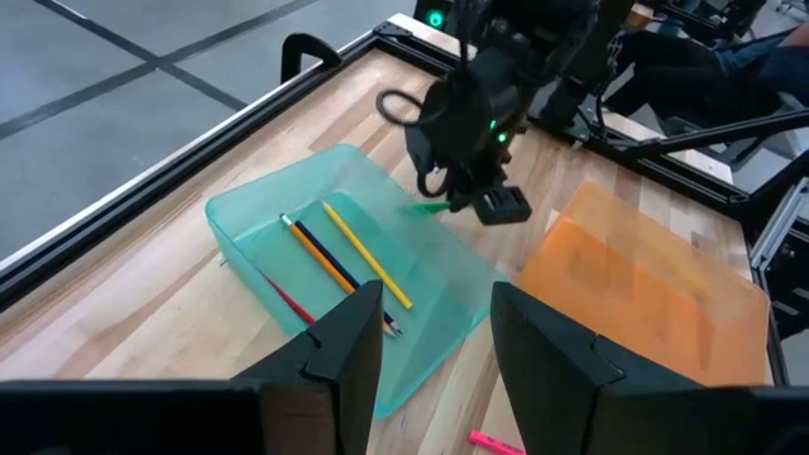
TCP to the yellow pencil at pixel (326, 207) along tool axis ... 37.8 cm
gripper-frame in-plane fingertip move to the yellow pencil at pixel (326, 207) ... Left: 10.9 cm / down: 8.8 cm
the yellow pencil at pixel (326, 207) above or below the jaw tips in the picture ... Above
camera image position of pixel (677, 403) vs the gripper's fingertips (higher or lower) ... Lower
